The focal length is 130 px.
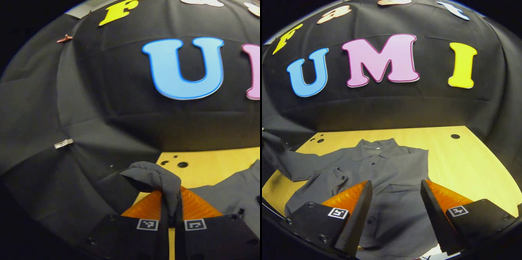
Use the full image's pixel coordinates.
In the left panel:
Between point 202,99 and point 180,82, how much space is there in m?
0.123

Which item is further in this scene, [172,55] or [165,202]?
[172,55]

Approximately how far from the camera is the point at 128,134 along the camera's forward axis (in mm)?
660

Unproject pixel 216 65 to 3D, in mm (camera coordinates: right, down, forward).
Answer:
(302, -295, 325)

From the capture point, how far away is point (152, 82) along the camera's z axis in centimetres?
46.6

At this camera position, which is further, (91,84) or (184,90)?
(91,84)

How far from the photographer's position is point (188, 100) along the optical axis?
0.440 m

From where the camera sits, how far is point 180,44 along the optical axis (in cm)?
34.9

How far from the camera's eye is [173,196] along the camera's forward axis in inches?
3.85

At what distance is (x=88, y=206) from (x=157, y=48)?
92.8 centimetres

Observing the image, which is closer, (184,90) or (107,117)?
(184,90)

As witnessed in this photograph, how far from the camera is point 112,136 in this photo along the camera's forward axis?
0.661 metres

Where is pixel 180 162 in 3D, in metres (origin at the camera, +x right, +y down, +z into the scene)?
(0.236, 0.184, 0.537)

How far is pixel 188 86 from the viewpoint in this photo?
0.411m

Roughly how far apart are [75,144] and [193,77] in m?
0.657

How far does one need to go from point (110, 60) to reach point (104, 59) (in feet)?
0.135

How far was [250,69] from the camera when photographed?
25.2cm
